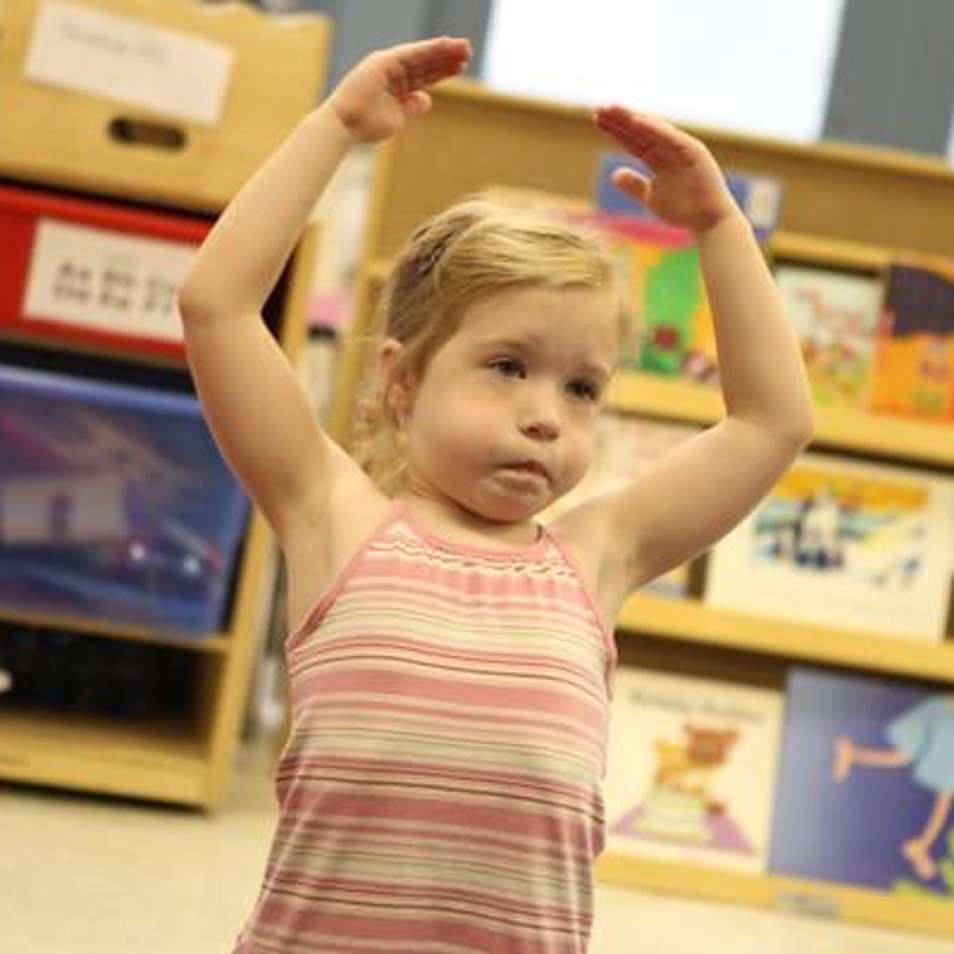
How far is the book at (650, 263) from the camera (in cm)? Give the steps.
Opposite edges: (485, 187), (714, 378)
Real size: about 39.1 cm
Apparent size = sqrt((714 - 485)^2 + (378 - 187)^2) = 298 px
Focal length: about 2200 px
Distance from the camera = focal length * real size / apparent size = 2200 * 39.1 / 298 = 288.7 cm
